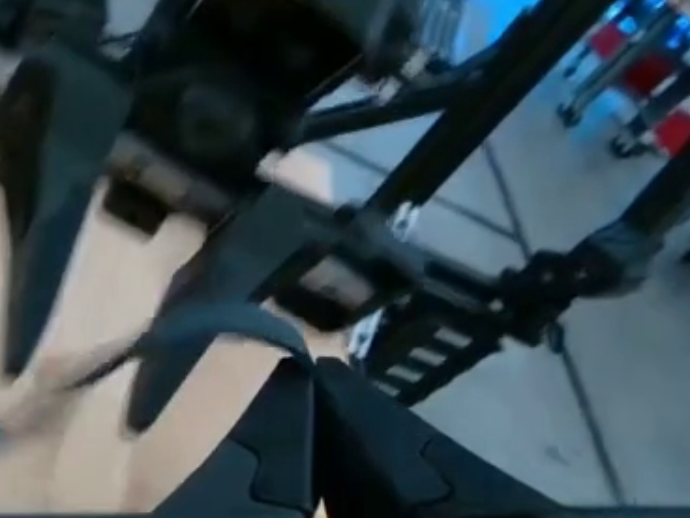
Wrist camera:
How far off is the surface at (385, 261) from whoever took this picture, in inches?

Roughly 8.0in.

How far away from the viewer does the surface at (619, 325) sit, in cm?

Roughly 303.1cm.

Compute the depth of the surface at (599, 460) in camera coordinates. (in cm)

Roughly 224.1cm.

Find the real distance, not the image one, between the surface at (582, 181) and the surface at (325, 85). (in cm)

Roughly 403.9cm.

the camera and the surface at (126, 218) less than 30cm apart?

Yes.

